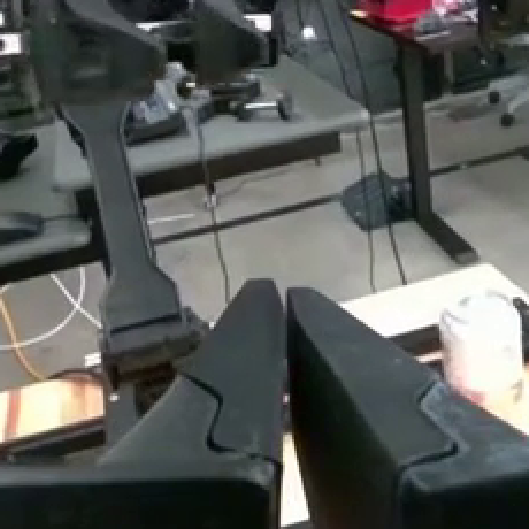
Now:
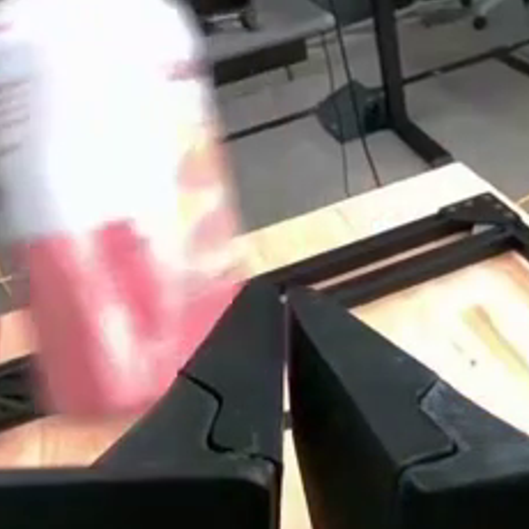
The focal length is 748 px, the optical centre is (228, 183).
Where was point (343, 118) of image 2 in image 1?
[369, 206]
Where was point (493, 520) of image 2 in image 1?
on the gripper
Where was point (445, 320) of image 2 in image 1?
hidden
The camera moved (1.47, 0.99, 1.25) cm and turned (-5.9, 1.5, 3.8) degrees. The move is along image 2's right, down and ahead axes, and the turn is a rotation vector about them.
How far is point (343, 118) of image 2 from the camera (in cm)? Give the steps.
In image 1: (369, 206)
Lens distortion: small
With the camera's turn undone = (369, 206) rotated by (5.9, -1.5, -3.8) degrees = (348, 120)
Disparity in x = 348 - 343 = 5 px, too small to triangulate
Depth ≈ 296.0 cm
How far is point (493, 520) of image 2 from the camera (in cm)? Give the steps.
In image 1: it moves with the camera, so can't triangulate
Depth ≈ 4.4 cm
